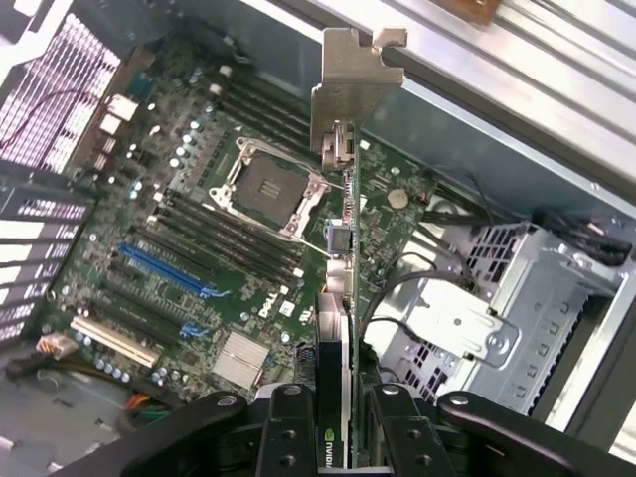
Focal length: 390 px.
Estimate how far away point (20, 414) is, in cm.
28.7
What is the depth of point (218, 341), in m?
0.379
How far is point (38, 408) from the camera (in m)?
0.301
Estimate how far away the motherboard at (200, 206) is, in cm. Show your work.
Actual size ~ 31.8 cm
Edges: (160, 387), (233, 60)
Size in pixels = sqrt((233 - 160)**2 + (387 - 60)**2) = 335 px
Distance = focal length * actual size / size in pixels = 390 * 31.8 / 335 = 37.0 cm
